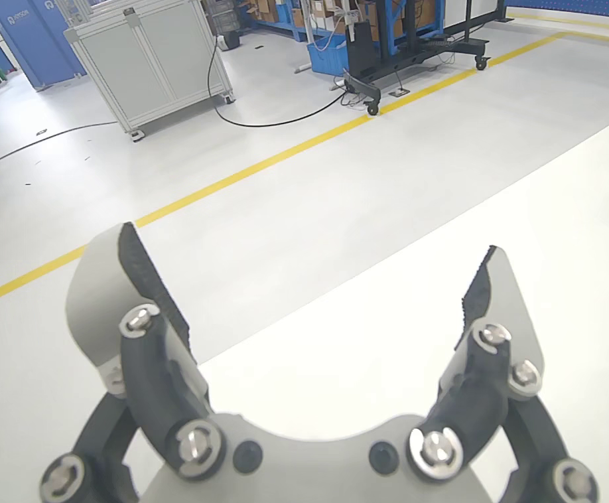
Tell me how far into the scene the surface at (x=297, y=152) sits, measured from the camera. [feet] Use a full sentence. The distance between the lens and the surface at (x=297, y=152) is 6.3 ft.
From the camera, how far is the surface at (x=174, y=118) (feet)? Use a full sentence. From the lens, the surface at (x=174, y=118) is about 9.3 ft away.
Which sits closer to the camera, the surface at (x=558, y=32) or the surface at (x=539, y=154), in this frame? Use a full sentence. Between the surface at (x=558, y=32) and the surface at (x=539, y=154), the lens is nearest to the surface at (x=539, y=154).
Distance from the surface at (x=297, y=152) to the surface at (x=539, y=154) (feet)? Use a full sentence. The distance from the surface at (x=539, y=154) to the surface at (x=297, y=152) is 4.2 ft.
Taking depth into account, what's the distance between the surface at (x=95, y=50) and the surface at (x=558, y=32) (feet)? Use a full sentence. The surface at (x=95, y=50) and the surface at (x=558, y=32) sit about 12.3 ft from each other.
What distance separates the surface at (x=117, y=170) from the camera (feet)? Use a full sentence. The range from the camera to the surface at (x=117, y=170) is 7.5 ft.
